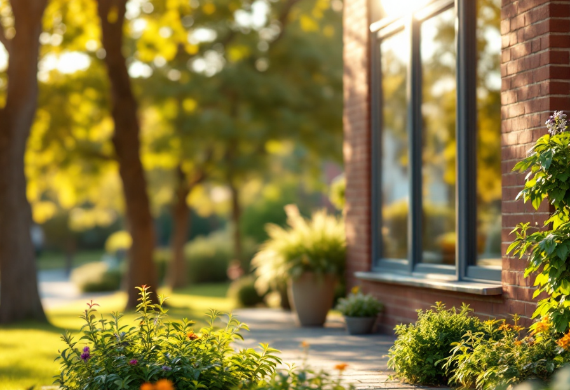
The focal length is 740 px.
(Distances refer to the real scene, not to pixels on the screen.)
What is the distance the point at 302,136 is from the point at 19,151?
29.9 feet

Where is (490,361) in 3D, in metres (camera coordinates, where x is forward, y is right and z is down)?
(4.12, 1.16, 0.94)

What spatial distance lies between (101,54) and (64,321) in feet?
25.4

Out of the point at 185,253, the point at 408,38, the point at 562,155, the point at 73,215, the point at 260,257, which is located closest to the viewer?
the point at 562,155

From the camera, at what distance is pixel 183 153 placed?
62.0 feet

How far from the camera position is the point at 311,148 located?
19394 millimetres

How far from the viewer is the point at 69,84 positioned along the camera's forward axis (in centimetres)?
1645

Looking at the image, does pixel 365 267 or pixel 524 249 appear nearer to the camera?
pixel 524 249

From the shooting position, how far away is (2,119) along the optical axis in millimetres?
11143

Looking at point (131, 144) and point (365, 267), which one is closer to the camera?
point (365, 267)

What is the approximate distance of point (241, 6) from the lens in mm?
16522

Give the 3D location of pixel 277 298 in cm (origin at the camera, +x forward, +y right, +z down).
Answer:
(1066, -11, 150)

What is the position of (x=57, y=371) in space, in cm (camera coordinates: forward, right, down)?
(620, -188, 146)

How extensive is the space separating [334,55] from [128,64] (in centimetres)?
543

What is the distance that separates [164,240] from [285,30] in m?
34.6

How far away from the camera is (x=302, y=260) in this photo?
323 inches

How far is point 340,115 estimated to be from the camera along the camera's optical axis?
19.3 m

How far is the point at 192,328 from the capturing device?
14.1 ft

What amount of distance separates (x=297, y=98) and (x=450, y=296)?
13.2m

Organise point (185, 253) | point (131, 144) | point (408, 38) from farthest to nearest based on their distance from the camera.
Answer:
point (185, 253) → point (131, 144) → point (408, 38)

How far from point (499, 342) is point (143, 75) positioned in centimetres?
1586

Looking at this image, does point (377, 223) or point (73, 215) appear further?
point (73, 215)

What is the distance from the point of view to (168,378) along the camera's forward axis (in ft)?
12.4
